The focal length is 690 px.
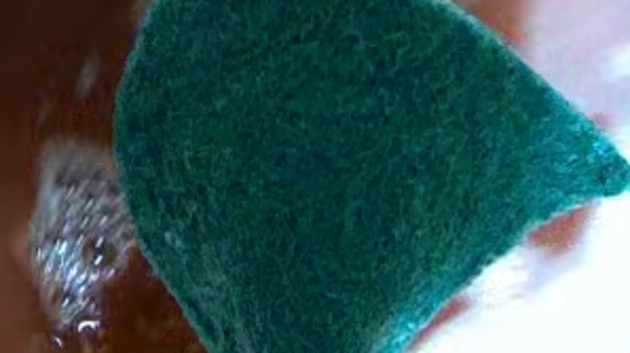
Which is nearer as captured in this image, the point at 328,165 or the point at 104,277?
the point at 328,165

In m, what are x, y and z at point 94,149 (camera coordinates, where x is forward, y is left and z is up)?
(0.117, 0.038, 0.005)

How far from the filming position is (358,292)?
8.4cm

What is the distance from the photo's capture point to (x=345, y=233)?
85 mm

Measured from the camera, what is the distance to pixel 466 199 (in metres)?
0.089

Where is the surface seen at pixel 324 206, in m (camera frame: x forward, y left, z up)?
(0.085, -0.001, -0.004)

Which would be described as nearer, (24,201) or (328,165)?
(328,165)

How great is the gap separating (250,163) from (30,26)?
0.163ft

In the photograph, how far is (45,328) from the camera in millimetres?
120

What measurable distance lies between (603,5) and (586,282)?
63 mm

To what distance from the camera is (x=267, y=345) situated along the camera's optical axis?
8.3cm

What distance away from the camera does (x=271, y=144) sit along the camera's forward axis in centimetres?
8.6

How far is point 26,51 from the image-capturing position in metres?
0.110

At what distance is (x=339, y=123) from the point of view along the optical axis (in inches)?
3.38

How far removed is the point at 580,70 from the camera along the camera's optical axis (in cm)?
14.7

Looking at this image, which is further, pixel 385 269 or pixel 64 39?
pixel 64 39

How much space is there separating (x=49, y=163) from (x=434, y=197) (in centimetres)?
6.6

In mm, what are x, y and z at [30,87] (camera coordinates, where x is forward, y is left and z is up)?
(111, 47, 15)

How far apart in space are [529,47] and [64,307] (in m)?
0.103
